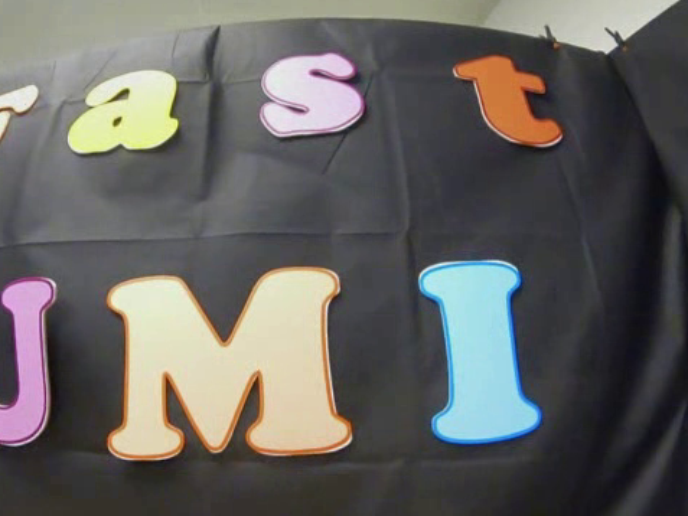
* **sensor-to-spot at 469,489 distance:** 58.1cm
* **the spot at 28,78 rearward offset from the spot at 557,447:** 26.7cm
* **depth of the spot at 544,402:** 63.1cm
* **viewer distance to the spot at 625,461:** 61.9cm
